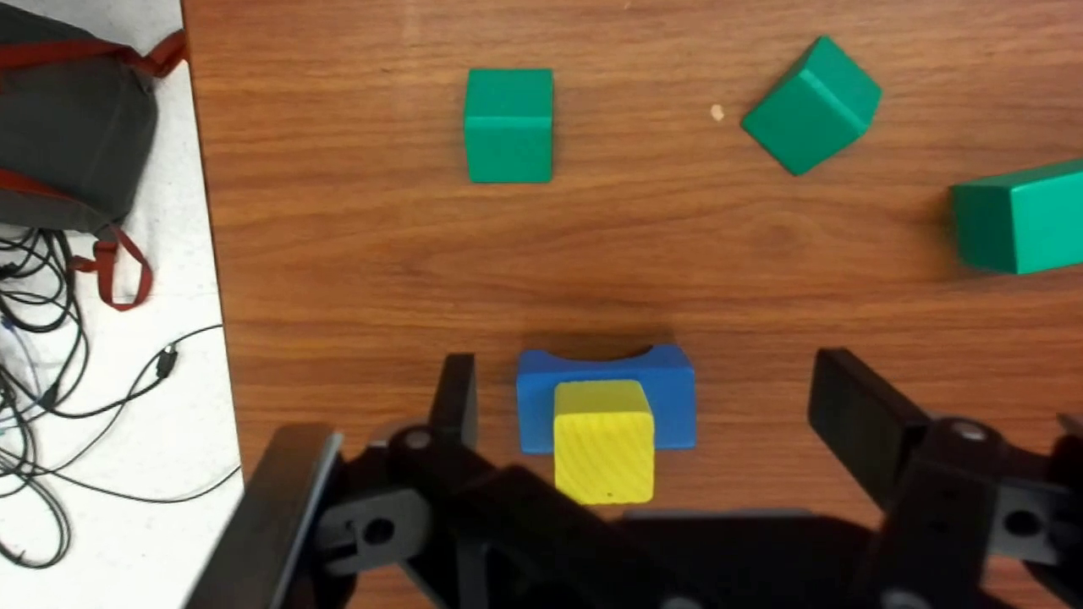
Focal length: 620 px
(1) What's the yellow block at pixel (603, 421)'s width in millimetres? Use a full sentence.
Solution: The true width of the yellow block at pixel (603, 421) is 28 millimeters.
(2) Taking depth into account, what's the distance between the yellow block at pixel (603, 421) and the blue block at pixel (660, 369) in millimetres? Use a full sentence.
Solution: Taking depth into account, the yellow block at pixel (603, 421) and the blue block at pixel (660, 369) are 39 millimeters apart.
